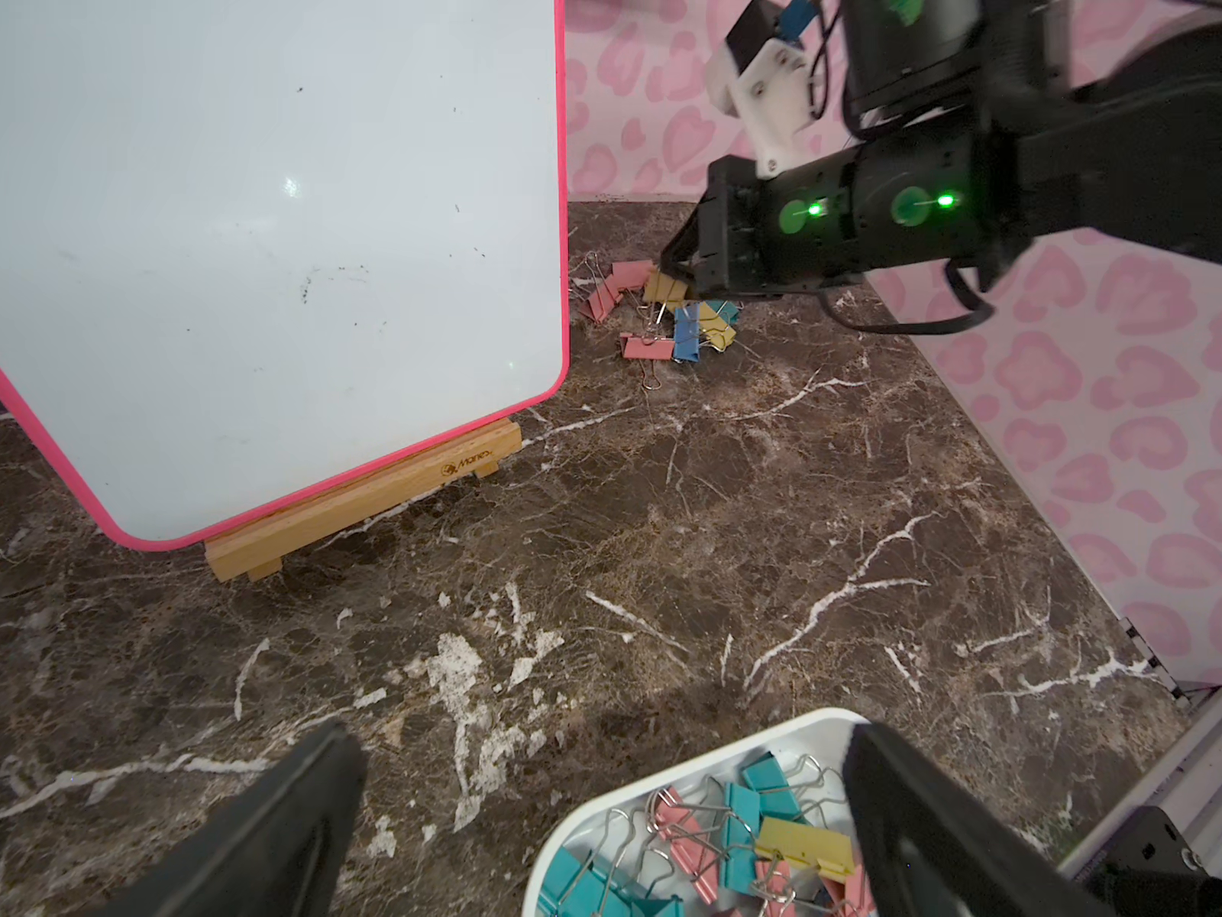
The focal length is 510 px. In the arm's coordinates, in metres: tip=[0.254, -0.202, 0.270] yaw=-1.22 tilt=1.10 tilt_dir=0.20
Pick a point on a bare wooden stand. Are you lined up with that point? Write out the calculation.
Bare wooden stand: at (362, 501)
Spot straight below the gripper: (481, 808)
Error right in the picture ≈ -0.094 m
Error up in the picture ≈ 0.142 m
Picture right, in the arm's axes = (cos(yaw), sin(yaw)) = (cos(-1.22), sin(-1.22)) = (0.344, -0.939)
Picture up, in the arm's axes = (-sin(yaw), cos(yaw)) = (0.939, 0.344)
Move = error right × picture right + error up × picture up = -0.094 × (0.344, -0.939) + 0.142 × (0.939, 0.344) = (0.101, 0.137) m
New position = tip + move = (0.254, -0.202) + (0.101, 0.137) = (0.355, -0.065) m
Length of the move = √(0.101² + 0.137²) = 0.170 m
Lined up (within 0.02 m)? 0.170 ≥ 0.02, so no
